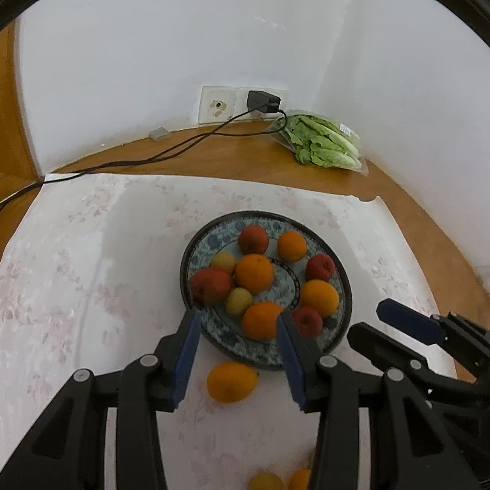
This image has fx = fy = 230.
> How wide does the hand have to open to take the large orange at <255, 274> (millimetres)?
about 35 millimetres
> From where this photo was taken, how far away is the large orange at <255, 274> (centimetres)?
about 19.8 centimetres
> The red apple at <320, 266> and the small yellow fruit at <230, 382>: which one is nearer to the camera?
the small yellow fruit
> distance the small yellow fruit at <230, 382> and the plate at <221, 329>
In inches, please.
about 2.0 inches
